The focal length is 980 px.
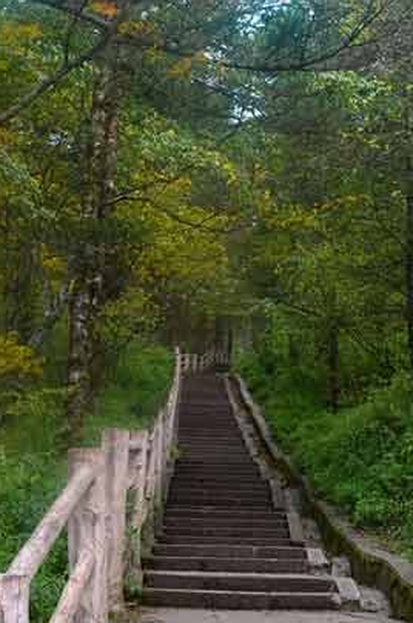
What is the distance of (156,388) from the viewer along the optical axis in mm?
25116

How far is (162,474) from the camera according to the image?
1375 cm

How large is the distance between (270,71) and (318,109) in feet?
10.8

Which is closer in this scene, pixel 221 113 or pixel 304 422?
pixel 221 113

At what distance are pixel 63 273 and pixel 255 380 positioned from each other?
1790 cm

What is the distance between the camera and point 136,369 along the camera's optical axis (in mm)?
26295

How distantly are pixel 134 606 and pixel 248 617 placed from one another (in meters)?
0.88

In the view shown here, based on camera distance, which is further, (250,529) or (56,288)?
(56,288)

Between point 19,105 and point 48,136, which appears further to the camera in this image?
point 48,136

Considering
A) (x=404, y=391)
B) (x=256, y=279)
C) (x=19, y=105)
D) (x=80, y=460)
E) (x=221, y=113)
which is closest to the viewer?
(x=80, y=460)

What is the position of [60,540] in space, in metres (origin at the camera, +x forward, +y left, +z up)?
(5.77, 0.86, -1.35)

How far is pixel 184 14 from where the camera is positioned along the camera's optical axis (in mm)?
8478

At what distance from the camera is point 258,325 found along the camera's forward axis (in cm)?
3683

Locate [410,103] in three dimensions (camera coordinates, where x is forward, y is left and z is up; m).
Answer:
(11.39, -2.36, 2.40)

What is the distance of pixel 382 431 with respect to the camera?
13787 mm

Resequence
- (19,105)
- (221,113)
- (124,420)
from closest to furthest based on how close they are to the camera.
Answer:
(19,105), (221,113), (124,420)

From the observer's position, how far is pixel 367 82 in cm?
1083

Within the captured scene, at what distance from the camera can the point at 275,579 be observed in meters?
8.51

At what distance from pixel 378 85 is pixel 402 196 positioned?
341cm

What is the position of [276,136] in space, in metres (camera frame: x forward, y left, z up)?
(13.15, -0.93, 2.33)

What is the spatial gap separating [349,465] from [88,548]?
9739 mm

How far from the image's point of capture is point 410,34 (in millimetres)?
9454

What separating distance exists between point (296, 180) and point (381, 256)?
2.09m
